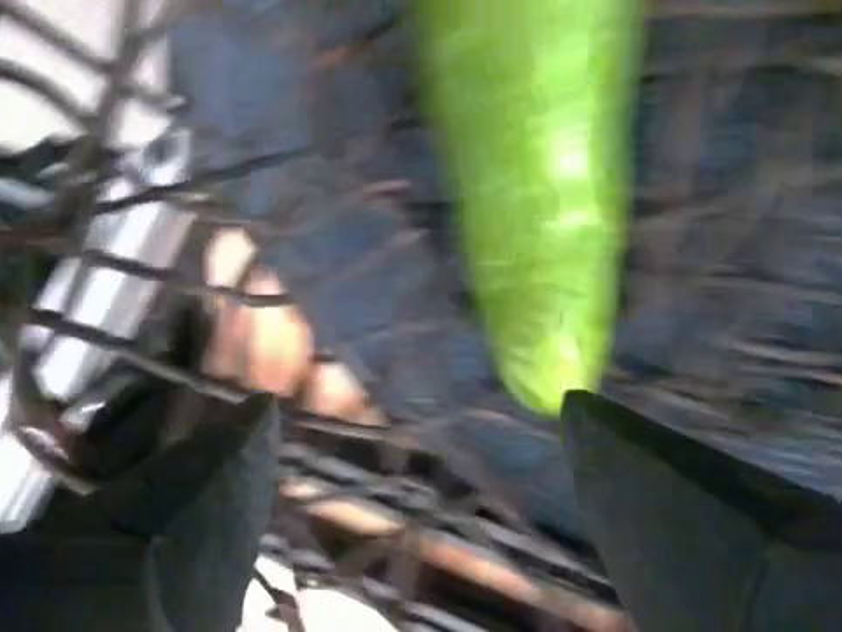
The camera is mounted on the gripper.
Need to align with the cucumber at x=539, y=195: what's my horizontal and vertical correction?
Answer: right by 1.1 inches, up by 1.4 inches
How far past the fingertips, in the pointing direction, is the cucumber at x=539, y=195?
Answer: 1.7 inches
